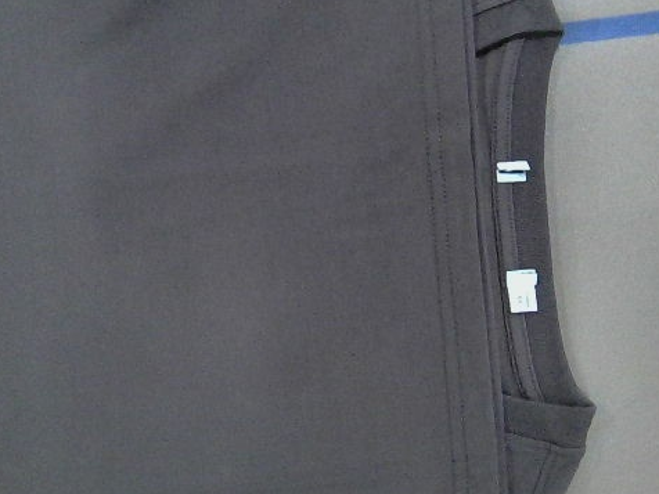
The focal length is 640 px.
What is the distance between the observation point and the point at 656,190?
28.2cm

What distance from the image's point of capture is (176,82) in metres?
0.323

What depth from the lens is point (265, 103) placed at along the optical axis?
315 mm

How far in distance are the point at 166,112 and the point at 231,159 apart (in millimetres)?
42

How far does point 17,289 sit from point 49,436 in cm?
7.9

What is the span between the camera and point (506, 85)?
292 millimetres

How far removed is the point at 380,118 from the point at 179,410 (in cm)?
17.5

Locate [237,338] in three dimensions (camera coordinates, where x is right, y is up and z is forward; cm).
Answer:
(-4.6, -4.5, 31.5)

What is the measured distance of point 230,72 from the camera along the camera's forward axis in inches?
12.53

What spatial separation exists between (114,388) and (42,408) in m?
0.043

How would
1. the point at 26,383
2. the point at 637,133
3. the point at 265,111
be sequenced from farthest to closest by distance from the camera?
the point at 26,383
the point at 265,111
the point at 637,133

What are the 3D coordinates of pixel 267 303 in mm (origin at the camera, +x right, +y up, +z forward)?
(-30, -28, 313)

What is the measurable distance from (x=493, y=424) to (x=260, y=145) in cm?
17.1

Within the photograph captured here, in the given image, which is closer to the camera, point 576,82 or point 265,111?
point 576,82

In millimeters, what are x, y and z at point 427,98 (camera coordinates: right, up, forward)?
(45, 69, 299)

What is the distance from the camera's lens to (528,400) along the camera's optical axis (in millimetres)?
288

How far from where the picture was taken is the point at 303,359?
309mm

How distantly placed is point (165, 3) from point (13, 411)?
228mm

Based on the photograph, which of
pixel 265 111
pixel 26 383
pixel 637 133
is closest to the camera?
pixel 637 133

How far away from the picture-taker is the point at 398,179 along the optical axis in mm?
301

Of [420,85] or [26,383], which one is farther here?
[26,383]

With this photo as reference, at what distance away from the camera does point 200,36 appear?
12.66 inches
